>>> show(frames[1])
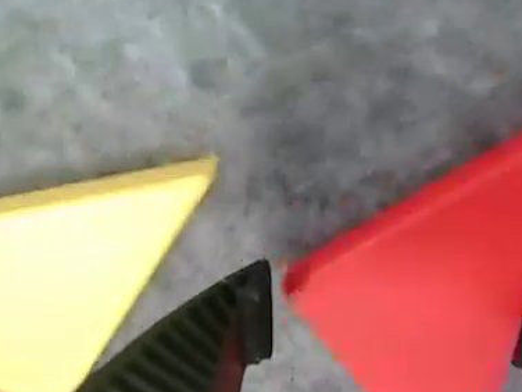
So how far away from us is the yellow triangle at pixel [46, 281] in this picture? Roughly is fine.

about 128 mm

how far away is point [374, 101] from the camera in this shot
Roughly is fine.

about 114 mm

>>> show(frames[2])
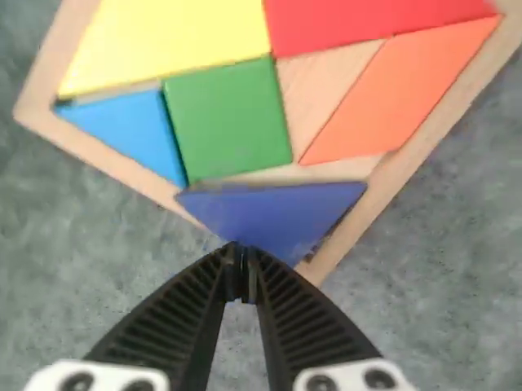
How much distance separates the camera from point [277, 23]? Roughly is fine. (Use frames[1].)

about 110 mm

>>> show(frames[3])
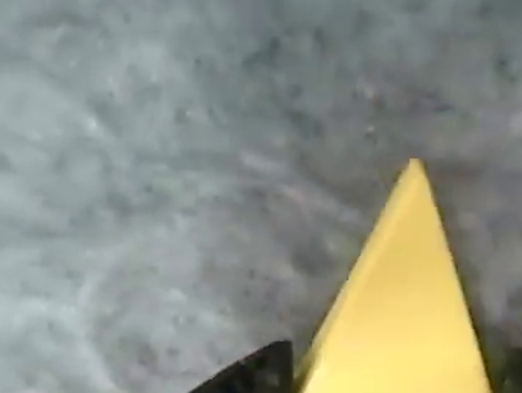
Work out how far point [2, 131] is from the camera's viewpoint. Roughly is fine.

about 120 mm

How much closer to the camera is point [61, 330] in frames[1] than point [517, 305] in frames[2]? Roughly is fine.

26 mm

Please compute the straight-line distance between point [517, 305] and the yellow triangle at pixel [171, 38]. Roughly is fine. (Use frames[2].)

about 175 mm

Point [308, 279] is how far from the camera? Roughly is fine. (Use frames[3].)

about 119 mm

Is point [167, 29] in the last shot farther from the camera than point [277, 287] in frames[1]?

no

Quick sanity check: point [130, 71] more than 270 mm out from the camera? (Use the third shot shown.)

no

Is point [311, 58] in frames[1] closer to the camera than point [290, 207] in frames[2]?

yes

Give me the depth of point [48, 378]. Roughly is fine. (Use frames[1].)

about 139 mm

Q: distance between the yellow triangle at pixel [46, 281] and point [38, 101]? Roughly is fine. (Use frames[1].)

about 35 mm

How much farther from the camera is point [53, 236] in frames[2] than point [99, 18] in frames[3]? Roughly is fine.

36 mm

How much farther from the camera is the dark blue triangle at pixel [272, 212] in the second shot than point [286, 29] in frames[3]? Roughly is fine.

27 mm

